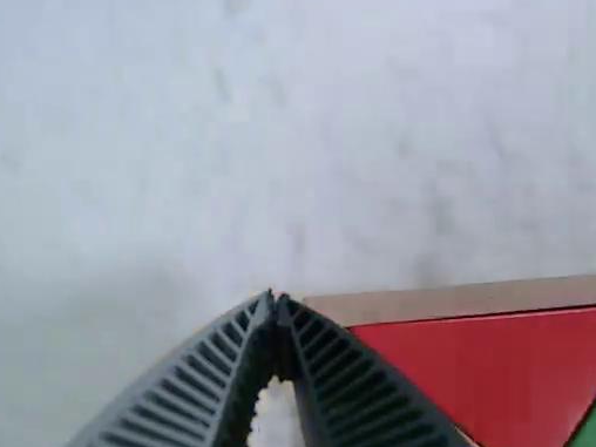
(1) So how far away from us is pixel (11, 45) in this picture?
Solution: 165 millimeters
(2) Estimate the distance that separates the tray at (493, 297) and the red triangle at (505, 380).
Solution: 23 millimeters
(3) What's the z-distance of the red triangle at (505, 380) from the camera?
Solution: 147 millimeters
(4) which is nearer, pixel (549, 185) or pixel (433, 371)
Solution: pixel (433, 371)
